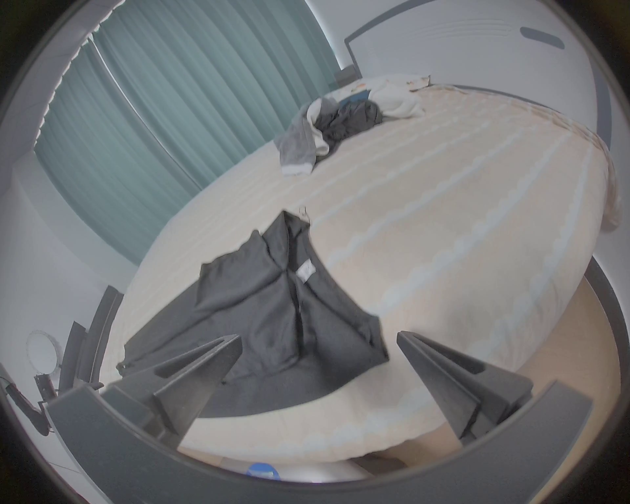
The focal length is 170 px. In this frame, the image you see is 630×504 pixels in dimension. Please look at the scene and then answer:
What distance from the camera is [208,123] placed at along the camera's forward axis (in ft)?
3.608

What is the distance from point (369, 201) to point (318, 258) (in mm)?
107

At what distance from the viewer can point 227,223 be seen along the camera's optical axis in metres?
0.405

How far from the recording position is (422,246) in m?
0.149

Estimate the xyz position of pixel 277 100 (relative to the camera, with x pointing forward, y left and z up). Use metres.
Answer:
(1.141, 0.320, 1.290)

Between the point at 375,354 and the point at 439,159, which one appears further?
the point at 439,159

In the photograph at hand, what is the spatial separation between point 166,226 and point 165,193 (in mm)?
559

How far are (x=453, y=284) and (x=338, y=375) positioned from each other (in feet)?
0.386

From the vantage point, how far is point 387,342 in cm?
11.6

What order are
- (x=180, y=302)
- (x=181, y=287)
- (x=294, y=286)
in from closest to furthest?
1. (x=294, y=286)
2. (x=180, y=302)
3. (x=181, y=287)

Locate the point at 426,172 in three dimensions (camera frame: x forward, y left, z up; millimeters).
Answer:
(209, -164, 116)

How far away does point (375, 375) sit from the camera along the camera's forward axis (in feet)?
0.345

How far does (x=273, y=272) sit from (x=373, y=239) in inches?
4.85

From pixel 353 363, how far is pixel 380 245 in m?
0.116

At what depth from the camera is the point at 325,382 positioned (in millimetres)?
113

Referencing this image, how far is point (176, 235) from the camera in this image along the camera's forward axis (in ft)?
2.163

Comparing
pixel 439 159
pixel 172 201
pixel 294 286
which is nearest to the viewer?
pixel 294 286

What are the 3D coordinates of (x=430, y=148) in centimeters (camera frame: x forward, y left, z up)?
(23.9, -20.9, 18.5)

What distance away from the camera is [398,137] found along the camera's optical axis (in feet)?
1.017

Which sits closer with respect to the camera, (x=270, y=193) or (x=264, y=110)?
(x=270, y=193)

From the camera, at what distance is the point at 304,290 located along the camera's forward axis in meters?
0.174

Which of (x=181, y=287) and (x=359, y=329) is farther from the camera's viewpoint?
(x=181, y=287)

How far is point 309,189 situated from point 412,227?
8.46 inches
